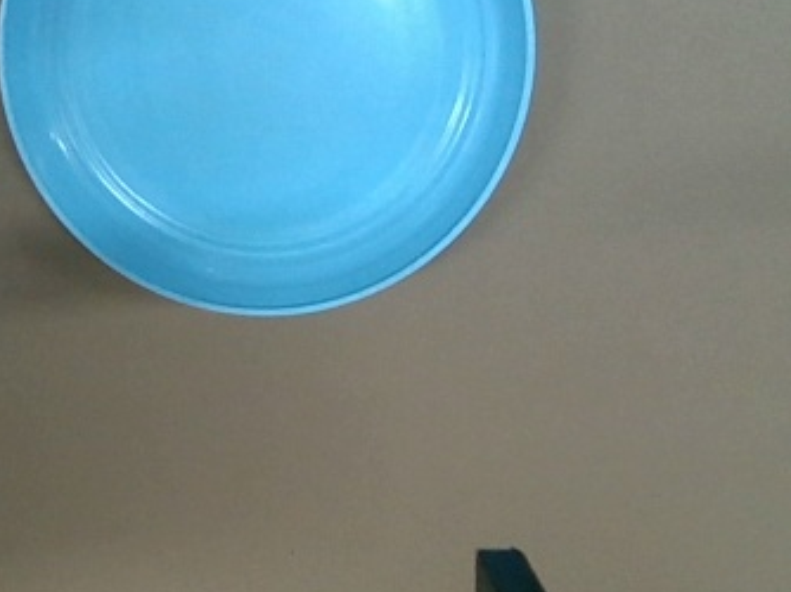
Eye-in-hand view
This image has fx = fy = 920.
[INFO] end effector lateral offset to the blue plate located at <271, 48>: Right by 0.5 in.
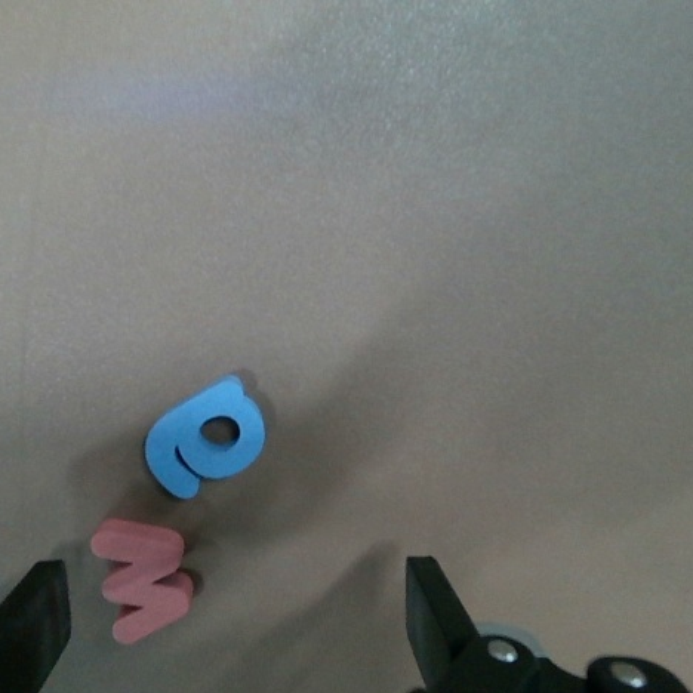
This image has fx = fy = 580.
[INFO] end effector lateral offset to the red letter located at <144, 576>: Left by 1.0 in.
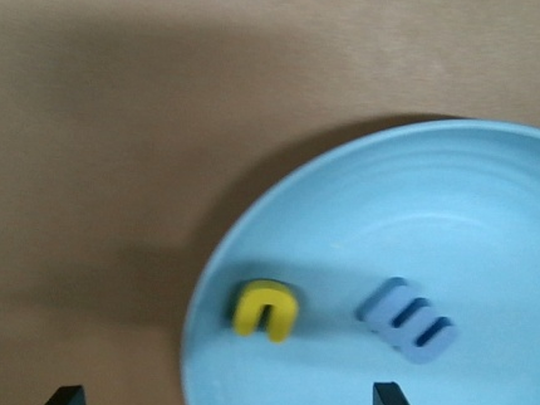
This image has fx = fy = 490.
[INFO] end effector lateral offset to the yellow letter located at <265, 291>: Right by 0.5 in.
